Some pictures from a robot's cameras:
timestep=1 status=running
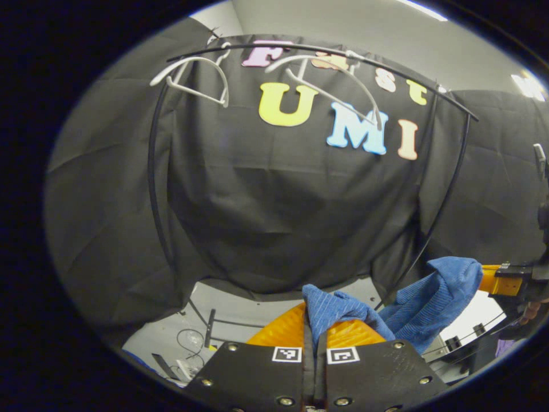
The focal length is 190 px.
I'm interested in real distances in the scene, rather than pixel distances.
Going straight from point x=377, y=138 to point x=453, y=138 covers 0.643 m.
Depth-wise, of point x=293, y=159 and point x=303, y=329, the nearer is point x=303, y=329.
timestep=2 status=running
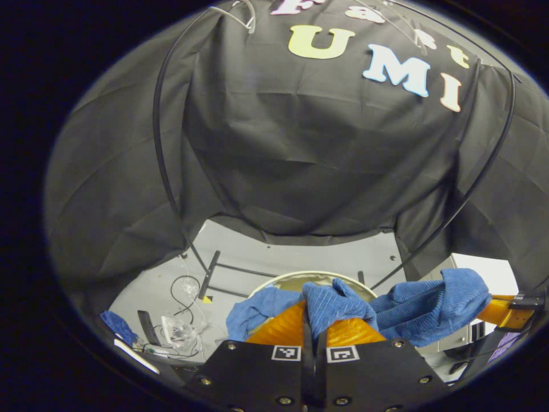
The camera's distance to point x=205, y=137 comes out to 0.837 m.
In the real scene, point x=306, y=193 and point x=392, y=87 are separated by 0.821 m, point to point.
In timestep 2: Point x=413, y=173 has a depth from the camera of 0.849 m.
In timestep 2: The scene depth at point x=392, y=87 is 0.569 m.
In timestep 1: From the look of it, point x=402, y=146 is 0.928 m from the camera.
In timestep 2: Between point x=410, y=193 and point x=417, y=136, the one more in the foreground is point x=417, y=136.
